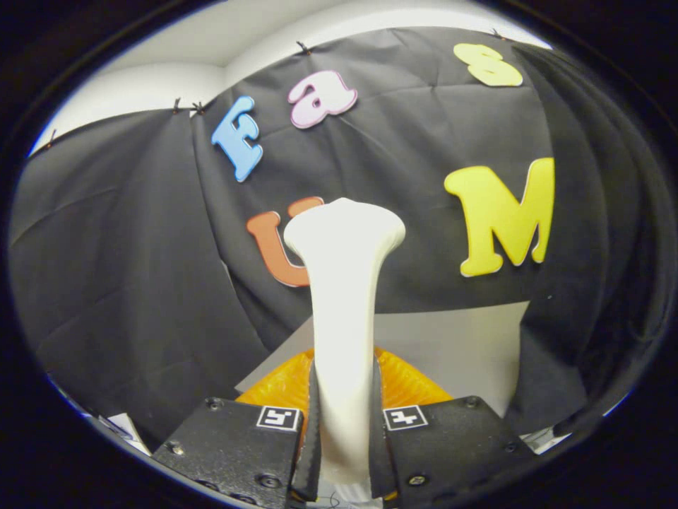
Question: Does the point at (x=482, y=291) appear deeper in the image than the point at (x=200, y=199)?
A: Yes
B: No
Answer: B: No

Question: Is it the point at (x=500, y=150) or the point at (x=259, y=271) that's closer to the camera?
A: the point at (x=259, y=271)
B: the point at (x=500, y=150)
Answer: B: the point at (x=500, y=150)

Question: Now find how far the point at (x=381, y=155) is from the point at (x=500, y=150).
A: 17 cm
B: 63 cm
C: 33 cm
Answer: C: 33 cm

